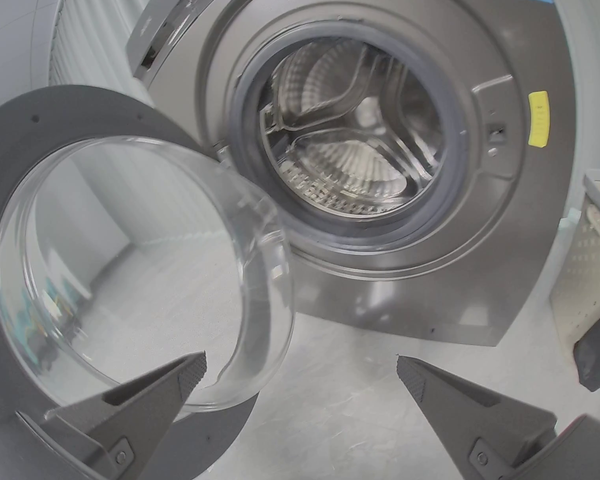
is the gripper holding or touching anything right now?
it isn't holding anything, its jaws are open with nothing between them.
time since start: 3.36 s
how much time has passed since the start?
3.36 s
Could you work out the distance between the drum near 347,134 and the point at 469,173?
About 37.3 cm.
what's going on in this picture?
a two-jawed gripper is in front of a grey front-loading washing machine with its round door wide open and an empty-looking metal drum inside.
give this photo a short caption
open gripper facing an open washing machine
What's the depth of the drum near 347,134 in this frame?
About 49.8 cm.
